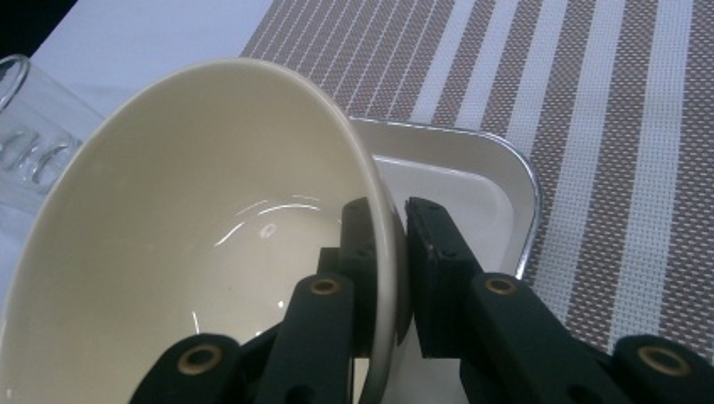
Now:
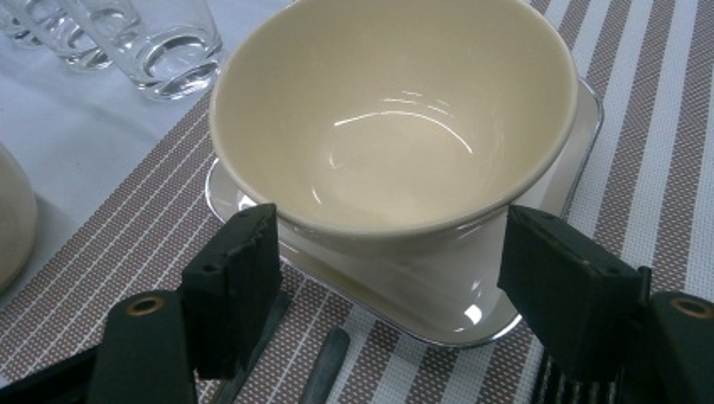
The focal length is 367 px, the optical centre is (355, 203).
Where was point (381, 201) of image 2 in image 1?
hidden
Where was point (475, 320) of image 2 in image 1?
out of view
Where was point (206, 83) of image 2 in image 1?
hidden
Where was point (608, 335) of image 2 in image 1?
on the gripper
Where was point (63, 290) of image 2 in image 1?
out of view
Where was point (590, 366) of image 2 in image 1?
on the gripper
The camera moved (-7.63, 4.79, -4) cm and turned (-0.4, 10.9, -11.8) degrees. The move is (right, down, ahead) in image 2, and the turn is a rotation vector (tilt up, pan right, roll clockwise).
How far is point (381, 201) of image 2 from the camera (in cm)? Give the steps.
Match in image 1: hidden, so can't triangulate
Depth by eye ≈ 16.5 cm
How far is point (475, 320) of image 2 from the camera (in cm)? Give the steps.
Match in image 1: out of view, so can't triangulate
Depth by eye ≈ 14.1 cm
